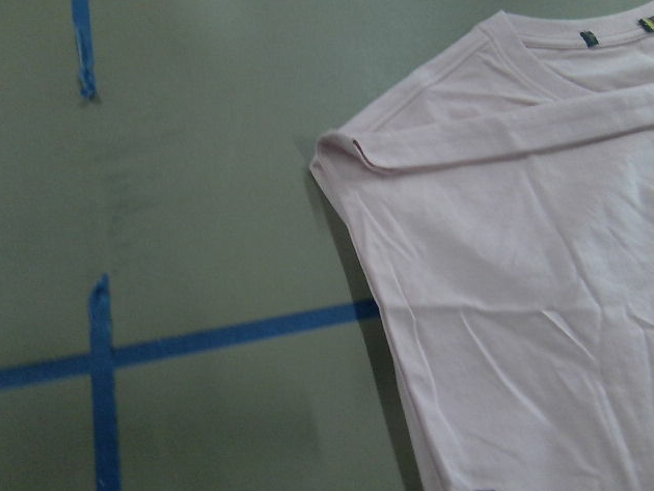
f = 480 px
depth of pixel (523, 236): 0.261 m
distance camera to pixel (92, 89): 0.272 m
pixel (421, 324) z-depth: 0.237 m
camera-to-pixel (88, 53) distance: 0.280 m
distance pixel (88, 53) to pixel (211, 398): 0.209 m
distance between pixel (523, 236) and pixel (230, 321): 0.161 m
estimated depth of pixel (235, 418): 0.216 m
